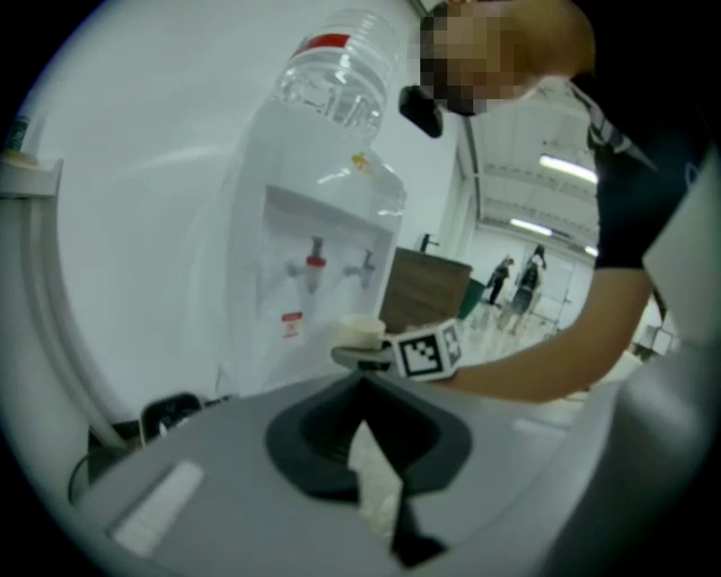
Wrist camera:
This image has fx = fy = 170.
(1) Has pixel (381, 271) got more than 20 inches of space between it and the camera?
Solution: No
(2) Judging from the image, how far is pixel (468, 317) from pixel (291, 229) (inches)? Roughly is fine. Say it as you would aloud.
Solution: One hundred eighteen inches
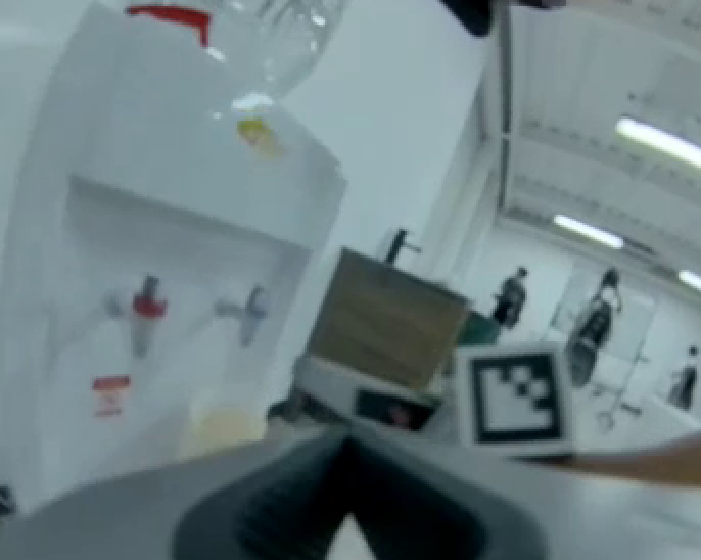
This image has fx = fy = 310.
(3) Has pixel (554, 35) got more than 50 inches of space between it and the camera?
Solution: Yes
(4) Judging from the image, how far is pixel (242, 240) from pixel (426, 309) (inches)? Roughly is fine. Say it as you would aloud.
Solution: Thirty-one inches
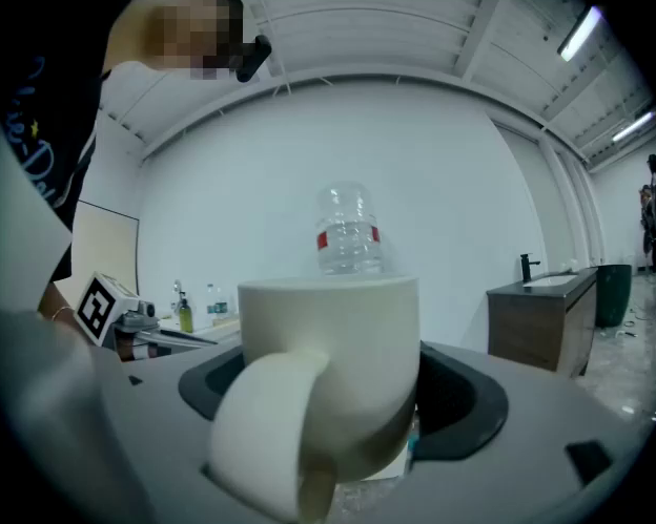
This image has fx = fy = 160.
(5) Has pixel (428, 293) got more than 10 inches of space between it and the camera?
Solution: Yes
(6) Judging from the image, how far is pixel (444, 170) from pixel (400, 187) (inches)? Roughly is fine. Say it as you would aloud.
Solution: Fifteen inches
